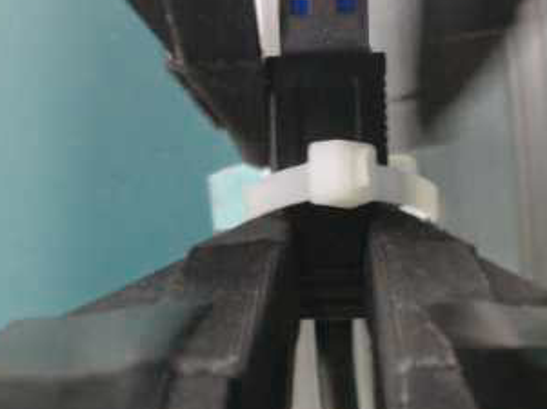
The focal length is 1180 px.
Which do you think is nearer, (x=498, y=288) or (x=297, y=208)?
(x=498, y=288)

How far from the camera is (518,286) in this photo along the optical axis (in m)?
0.11

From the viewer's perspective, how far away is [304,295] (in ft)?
0.46

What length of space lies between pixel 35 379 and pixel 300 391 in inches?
3.99

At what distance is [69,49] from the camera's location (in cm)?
22.2

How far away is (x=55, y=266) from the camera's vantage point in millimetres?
219

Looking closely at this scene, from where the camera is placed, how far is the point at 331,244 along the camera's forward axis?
13.7 cm

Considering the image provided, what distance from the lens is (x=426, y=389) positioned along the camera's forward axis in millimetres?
91

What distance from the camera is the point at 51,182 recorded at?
0.22 meters

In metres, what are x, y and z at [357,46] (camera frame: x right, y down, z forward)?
(0.010, -0.018, 0.135)

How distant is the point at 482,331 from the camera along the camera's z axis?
0.10m

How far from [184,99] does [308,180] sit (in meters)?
0.09

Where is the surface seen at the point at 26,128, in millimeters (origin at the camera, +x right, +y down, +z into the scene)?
(-45, -14, 221)

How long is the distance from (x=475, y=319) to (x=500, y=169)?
0.09m

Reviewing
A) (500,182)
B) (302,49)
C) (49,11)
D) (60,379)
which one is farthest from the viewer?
(49,11)

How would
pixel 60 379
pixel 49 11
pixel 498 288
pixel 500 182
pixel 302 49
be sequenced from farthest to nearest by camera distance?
pixel 49 11, pixel 500 182, pixel 302 49, pixel 498 288, pixel 60 379

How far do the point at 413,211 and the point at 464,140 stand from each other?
0.169ft

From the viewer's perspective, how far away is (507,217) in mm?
192

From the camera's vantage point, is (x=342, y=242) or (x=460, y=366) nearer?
(x=460, y=366)

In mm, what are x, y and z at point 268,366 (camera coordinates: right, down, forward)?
(-1, 16, 121)

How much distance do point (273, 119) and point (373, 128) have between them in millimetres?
11

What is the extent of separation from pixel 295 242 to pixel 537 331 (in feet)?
0.15
